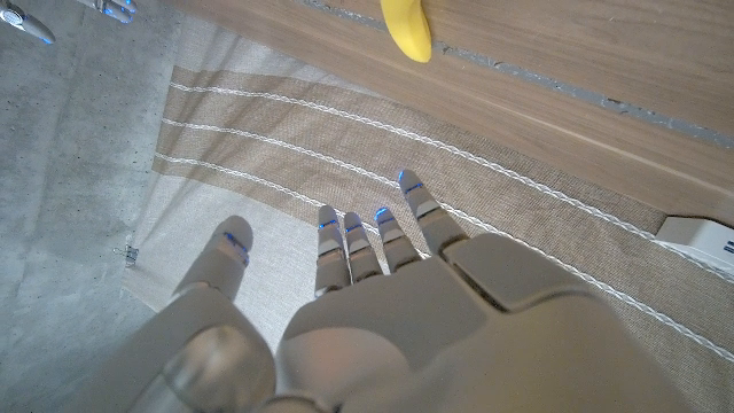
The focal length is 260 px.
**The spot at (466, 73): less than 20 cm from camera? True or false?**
false

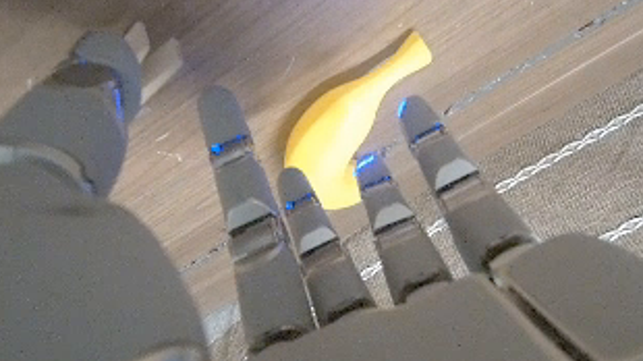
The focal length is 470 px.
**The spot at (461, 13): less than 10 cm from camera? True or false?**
false

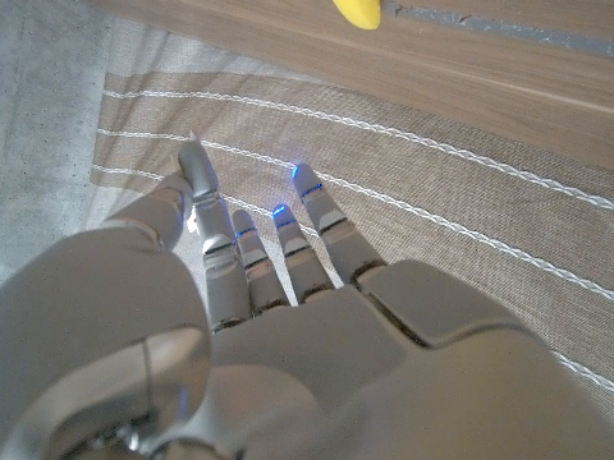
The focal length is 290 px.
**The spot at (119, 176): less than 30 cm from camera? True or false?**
false

